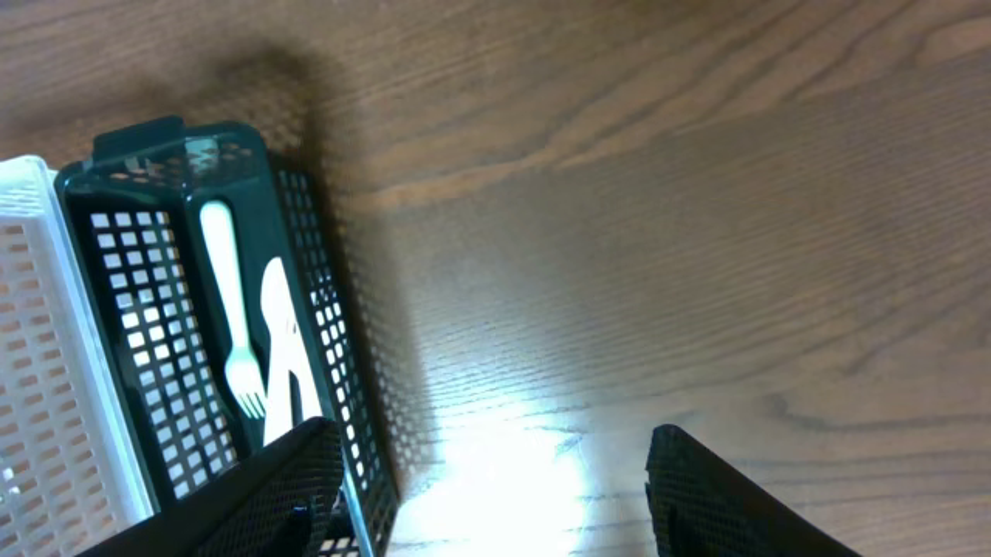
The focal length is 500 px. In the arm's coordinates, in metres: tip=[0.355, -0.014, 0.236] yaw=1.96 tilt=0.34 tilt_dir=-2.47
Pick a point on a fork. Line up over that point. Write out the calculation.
Fork: at (242, 372)
Where the gripper would land: (528, 292)
Error right in the picture ≈ -0.200 m
Error up in the picture ≈ -0.058 m
Picture right, in the arm's axes = (cos(yaw), sin(yaw)) = (cos(1.96), sin(1.96)) = (-0.379, 0.925)
Picture up, in the arm's axes = (-sin(yaw), cos(yaw)) = (-0.925, -0.379)
Move = error right * picture right + error up * picture up = -0.200 * (-0.379, 0.925) + (-0.058) * (-0.925, -0.379) = (0.129, -0.163) m
Goal = tip + move = (0.355, -0.014) + (0.129, -0.163) = (0.484, -0.177) m
Distance to move = sqrt(0.129^2 + (-0.163)^2) = 0.208 m
Lined up to begin with (within 0.02 m)? 0.208 >= 0.02, so no
